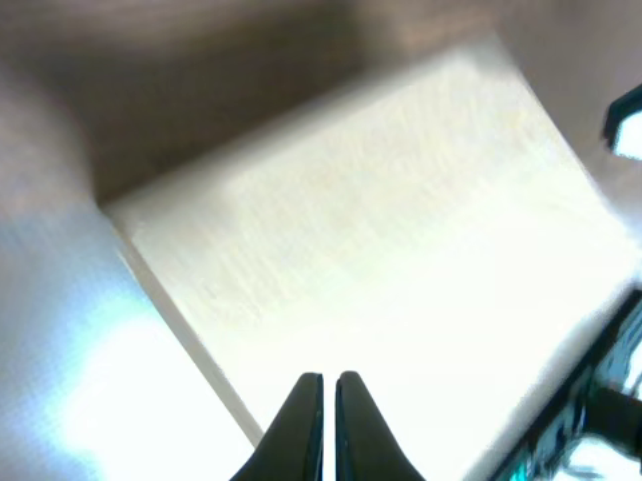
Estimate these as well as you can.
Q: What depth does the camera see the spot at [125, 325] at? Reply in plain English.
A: It's roughly 232 mm from the lens.
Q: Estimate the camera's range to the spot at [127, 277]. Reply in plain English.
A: That's 230 mm.
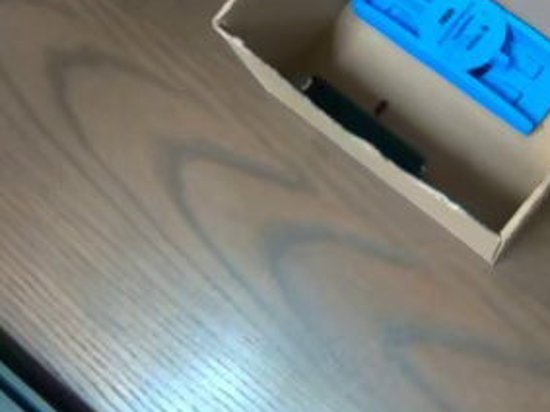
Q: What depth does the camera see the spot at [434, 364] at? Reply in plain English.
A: It's roughly 374 mm from the lens.
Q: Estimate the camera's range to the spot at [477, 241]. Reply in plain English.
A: That's 338 mm.
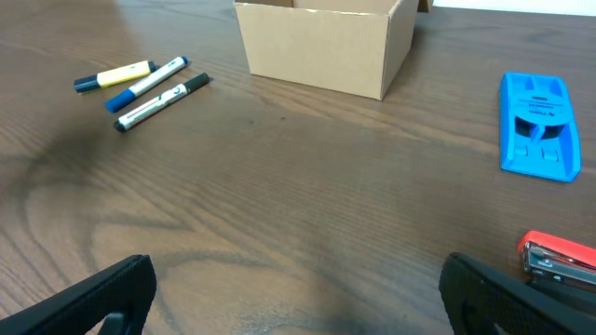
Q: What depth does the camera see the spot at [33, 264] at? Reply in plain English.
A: It's roughly 259 mm from the lens.
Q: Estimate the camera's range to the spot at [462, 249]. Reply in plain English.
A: That's 227 mm.
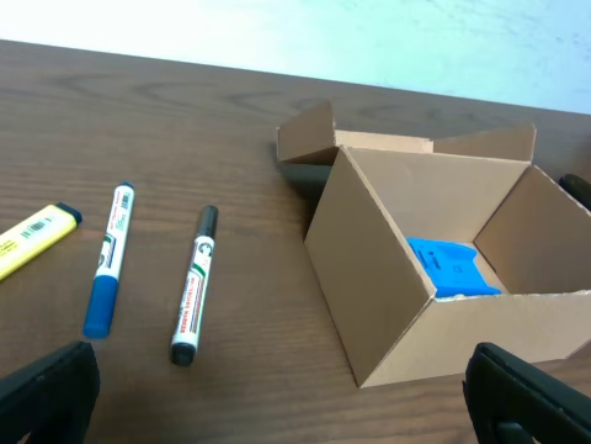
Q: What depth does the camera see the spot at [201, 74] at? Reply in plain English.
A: It's roughly 549 mm from the lens.
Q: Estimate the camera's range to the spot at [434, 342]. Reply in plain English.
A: That's 233 mm.
